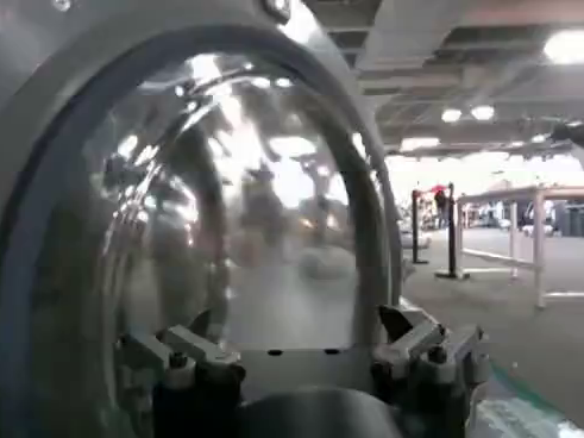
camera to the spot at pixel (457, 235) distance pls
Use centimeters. Somewhere near 363.9 centimeters.
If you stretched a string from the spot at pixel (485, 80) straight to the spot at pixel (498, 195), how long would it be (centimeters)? Around 505.2 centimeters, point to point.
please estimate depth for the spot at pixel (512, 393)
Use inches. It's roughly 50.8 inches from the lens.
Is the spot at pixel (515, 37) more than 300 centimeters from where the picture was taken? yes
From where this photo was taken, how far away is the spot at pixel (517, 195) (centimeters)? 271.1 centimeters or so.
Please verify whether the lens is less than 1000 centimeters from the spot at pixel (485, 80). yes
